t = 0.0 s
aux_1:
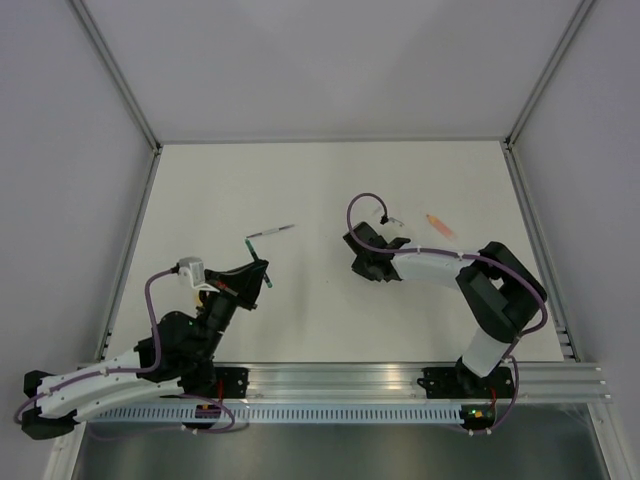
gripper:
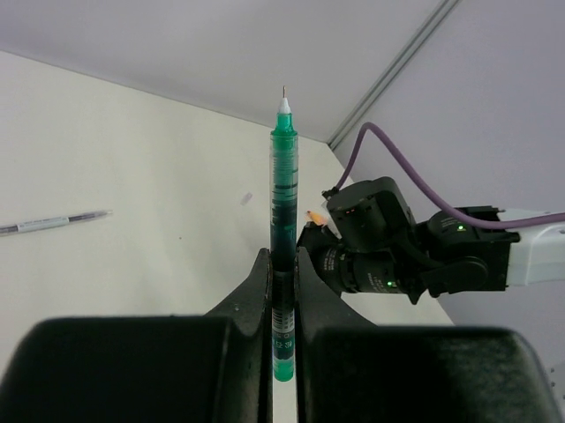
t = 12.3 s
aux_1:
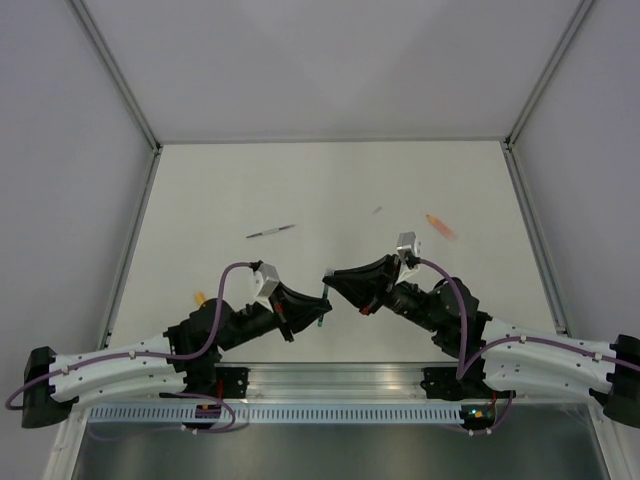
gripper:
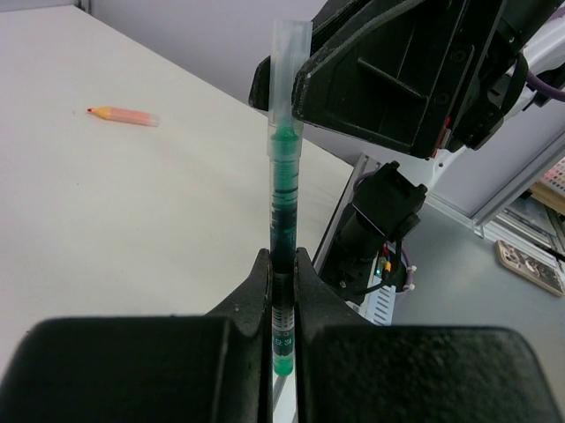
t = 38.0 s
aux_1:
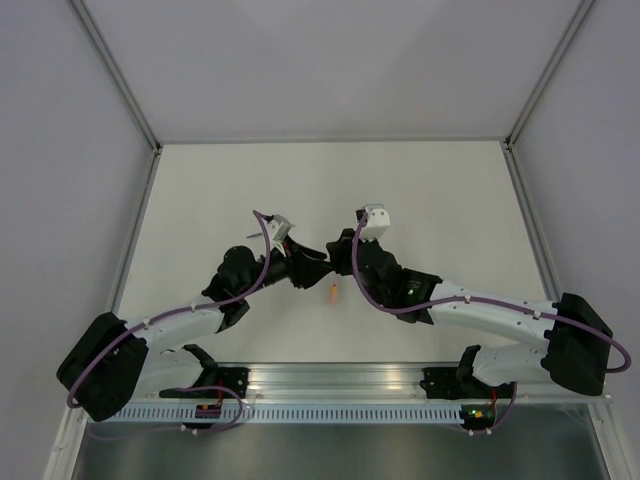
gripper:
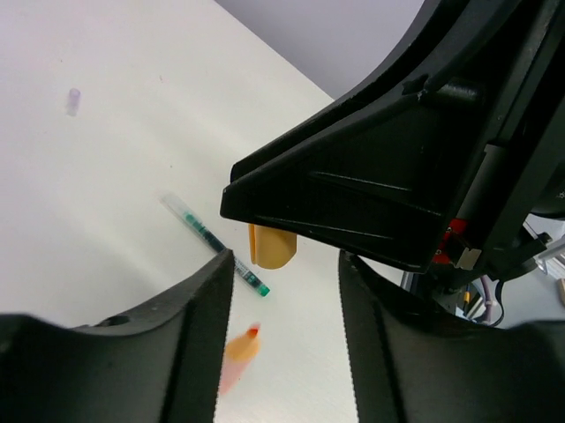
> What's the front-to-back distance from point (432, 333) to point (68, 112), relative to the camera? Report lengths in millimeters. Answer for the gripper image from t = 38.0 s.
295
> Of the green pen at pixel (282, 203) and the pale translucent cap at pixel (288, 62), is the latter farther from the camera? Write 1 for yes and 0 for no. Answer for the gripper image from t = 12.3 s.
0
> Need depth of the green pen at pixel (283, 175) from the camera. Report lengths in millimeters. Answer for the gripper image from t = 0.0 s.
112
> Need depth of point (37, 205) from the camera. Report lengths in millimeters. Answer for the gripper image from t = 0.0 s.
386
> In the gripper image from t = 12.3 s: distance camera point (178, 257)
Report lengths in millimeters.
415
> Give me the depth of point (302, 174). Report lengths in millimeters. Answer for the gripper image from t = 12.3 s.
631
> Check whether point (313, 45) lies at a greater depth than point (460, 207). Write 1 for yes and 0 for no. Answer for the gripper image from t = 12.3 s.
0
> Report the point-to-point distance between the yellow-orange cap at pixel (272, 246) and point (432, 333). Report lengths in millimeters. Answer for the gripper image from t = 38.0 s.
93
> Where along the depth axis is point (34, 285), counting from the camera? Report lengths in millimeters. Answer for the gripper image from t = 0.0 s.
329
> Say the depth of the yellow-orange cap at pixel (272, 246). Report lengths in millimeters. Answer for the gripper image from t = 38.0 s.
148
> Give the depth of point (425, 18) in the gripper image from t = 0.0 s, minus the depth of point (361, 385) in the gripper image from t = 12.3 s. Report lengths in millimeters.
817
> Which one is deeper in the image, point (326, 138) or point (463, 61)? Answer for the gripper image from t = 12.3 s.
point (326, 138)
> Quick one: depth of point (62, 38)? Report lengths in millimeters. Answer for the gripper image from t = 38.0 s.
411
